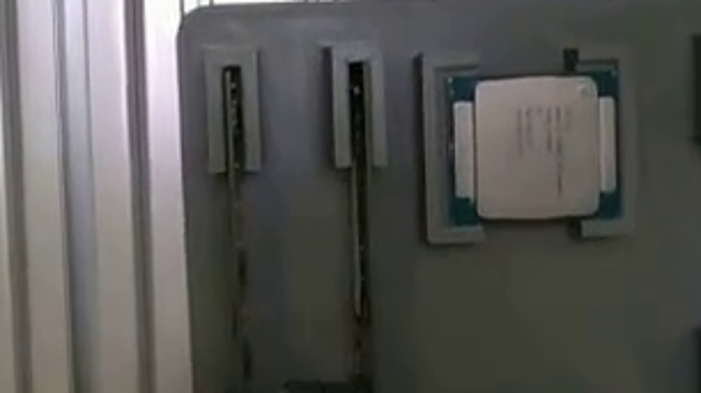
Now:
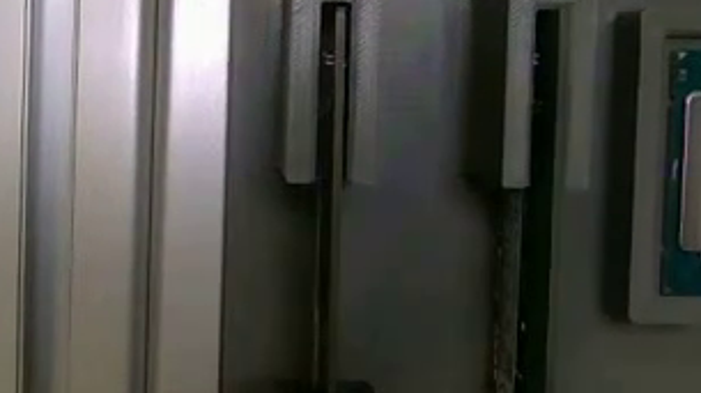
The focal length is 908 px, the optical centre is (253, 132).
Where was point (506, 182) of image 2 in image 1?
[338, 164]
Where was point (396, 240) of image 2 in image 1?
[289, 201]
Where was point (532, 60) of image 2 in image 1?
[350, 92]
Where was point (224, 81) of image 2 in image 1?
[179, 110]
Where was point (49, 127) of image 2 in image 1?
[74, 145]
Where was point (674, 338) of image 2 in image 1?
[466, 252]
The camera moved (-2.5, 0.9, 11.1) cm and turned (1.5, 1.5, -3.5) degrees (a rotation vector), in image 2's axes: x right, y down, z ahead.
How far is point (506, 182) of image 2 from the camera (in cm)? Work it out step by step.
Match in image 1: (338, 164)
Lens distortion: small
Corrected for the turn = (338, 164) rotated by (-1.5, -1.5, 3.5) degrees = (311, 192)
Parallax in x = 311 - 506 = -195 px
Pixels from centre = 311 - 253 = 58 px
Depth = (focal length × move right - pixels from centre × move ahead) / parallax = (908 × (-2.5) - 58 × 11.1) / (-195) = (-2270 - 643.8) / (-195) = -2913.8 / (-195) = 14.9 cm
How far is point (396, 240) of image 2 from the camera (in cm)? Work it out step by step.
Match in image 1: (289, 201)
Lens distortion: small
Corrected for the turn = (289, 201) rotated by (-1.5, -1.5, 3.5) degrees = (260, 226)
Parallax in x = 260 - 396 = -136 px
Pixels from centre = 260 - 253 = 7 px
Depth = (focal length × move right - pixels from centre × move ahead) / parallax = (908 × (-2.5) - 7 × 11.1) / (-136) = (-2270 - 77.7) / (-136) = -2347.7 / (-136) = 17.3 cm
